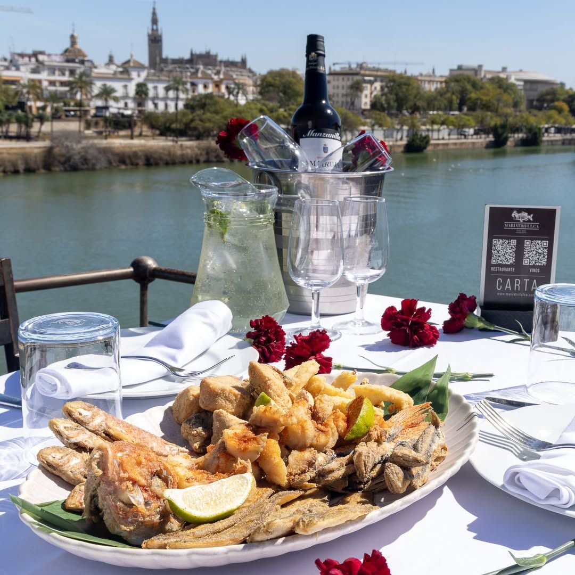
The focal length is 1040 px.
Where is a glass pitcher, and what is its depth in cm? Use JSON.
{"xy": [241, 255], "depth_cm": 128.7}
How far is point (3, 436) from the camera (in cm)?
100.6
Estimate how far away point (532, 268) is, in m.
1.320
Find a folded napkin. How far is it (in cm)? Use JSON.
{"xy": [139, 371], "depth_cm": 107.6}
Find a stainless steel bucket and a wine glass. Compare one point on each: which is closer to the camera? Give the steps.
Stainless steel bucket: pixel (282, 224), depth ≈ 139.5 cm
Wine glass: pixel (364, 253), depth ≈ 125.6 cm
Comparison: 125.6 < 139.5
Closer: wine glass
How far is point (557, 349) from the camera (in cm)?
106.2
